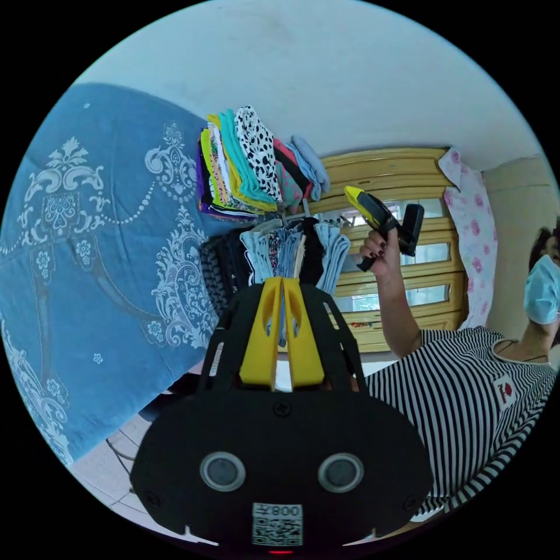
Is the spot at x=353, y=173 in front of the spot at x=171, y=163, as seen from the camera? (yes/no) no
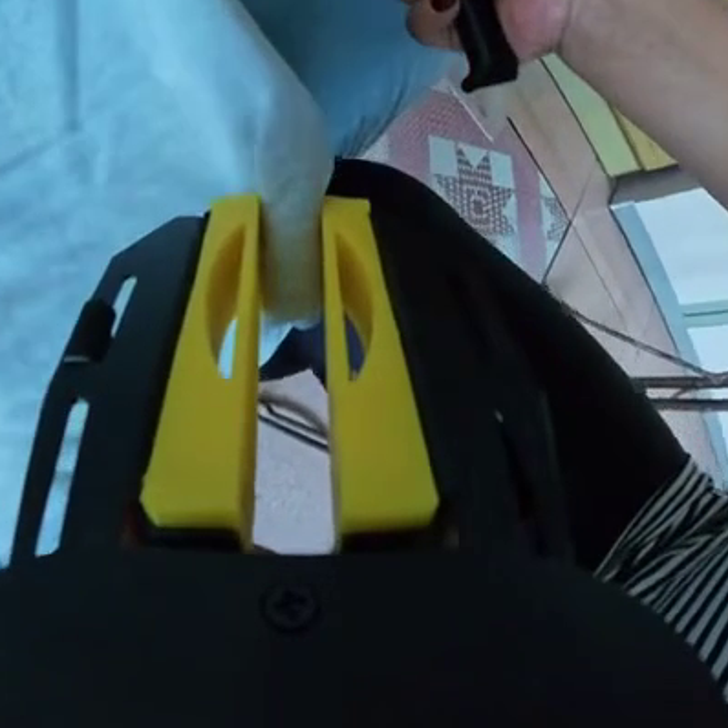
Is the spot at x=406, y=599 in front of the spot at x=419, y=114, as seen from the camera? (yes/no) yes
